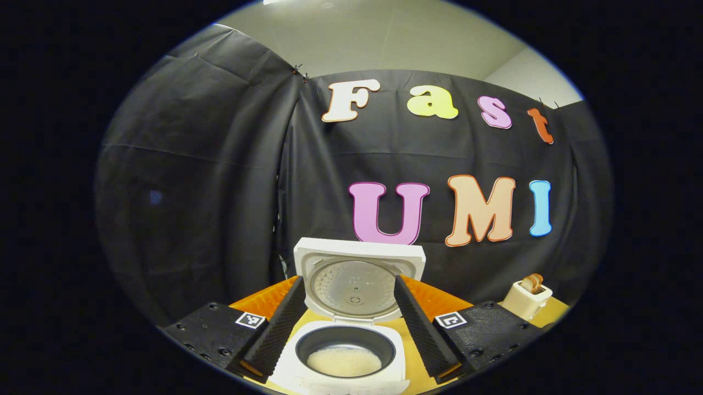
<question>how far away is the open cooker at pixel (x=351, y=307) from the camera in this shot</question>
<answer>293 mm.</answer>
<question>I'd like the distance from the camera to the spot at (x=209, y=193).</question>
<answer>395 mm.</answer>
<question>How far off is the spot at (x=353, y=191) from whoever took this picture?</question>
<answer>672 mm.</answer>
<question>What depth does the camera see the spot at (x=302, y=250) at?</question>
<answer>268 mm.</answer>
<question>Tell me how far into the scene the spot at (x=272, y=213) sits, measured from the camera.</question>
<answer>610 mm.</answer>
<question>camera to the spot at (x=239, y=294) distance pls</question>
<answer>457 mm.</answer>
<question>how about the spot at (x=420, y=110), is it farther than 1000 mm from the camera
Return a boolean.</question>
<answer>False</answer>
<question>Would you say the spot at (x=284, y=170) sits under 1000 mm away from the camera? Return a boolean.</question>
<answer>True</answer>
